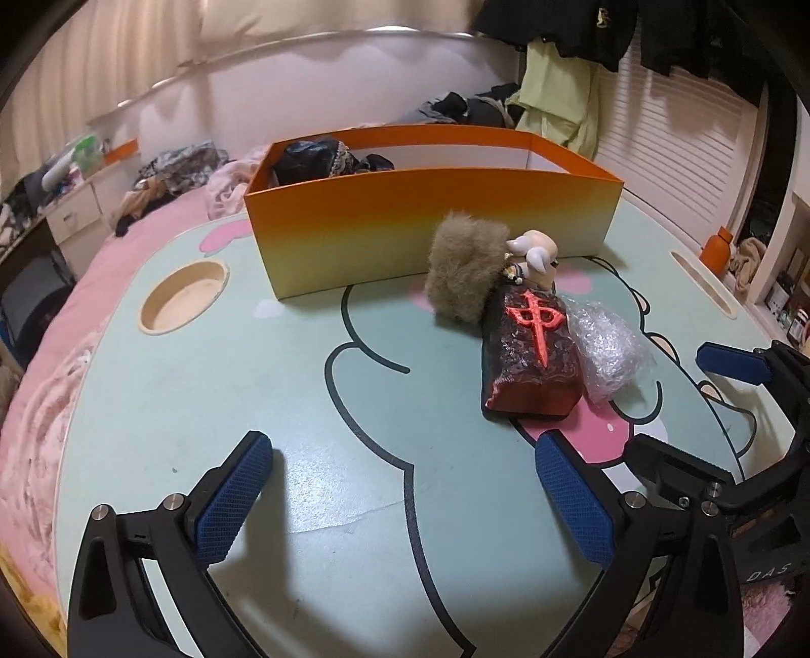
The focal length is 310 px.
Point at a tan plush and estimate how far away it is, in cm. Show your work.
Location: (468, 252)
Opposite edges: (429, 259), (497, 276)
Span in pixels = √((497 − 429)² + (276 − 259)²) = 70 px
Real span ≈ 3.0 cm
Distance from the camera = focal length × real span / span in pixels = 310 × 3.0 / 70 = 13.3 cm
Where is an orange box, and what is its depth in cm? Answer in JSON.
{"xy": [324, 234], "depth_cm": 14.0}
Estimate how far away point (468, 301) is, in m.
0.13
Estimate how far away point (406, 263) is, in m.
0.17
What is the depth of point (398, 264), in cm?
16.7
